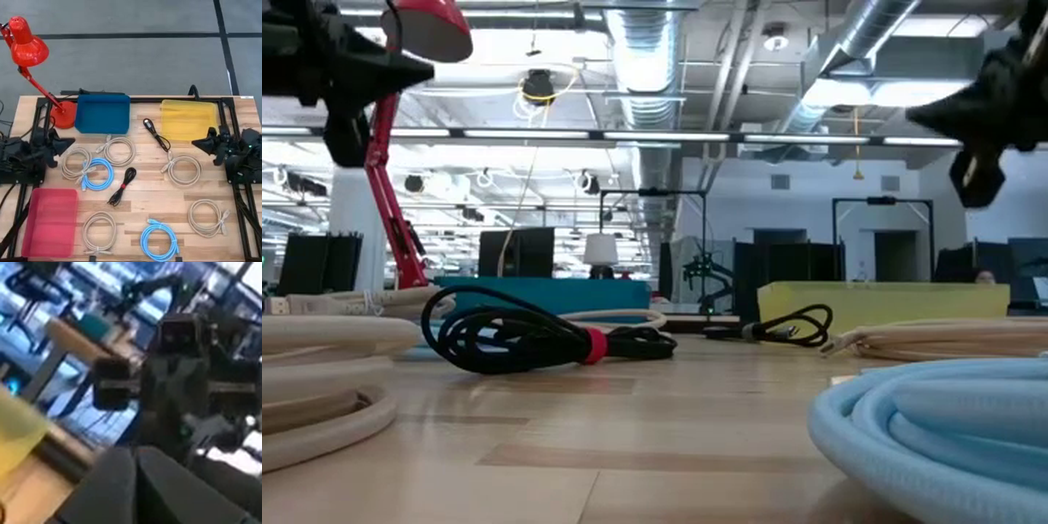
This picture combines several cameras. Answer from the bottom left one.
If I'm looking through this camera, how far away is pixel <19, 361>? 2.850 meters
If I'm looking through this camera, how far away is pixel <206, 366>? 0.627 meters
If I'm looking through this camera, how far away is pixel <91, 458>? 0.892 meters
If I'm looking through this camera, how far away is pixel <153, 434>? 0.741 meters
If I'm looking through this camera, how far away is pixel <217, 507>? 0.079 meters
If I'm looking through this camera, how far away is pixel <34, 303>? 4.948 meters
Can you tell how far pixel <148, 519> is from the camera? 0.089 meters
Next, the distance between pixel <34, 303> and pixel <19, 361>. 2.216 meters
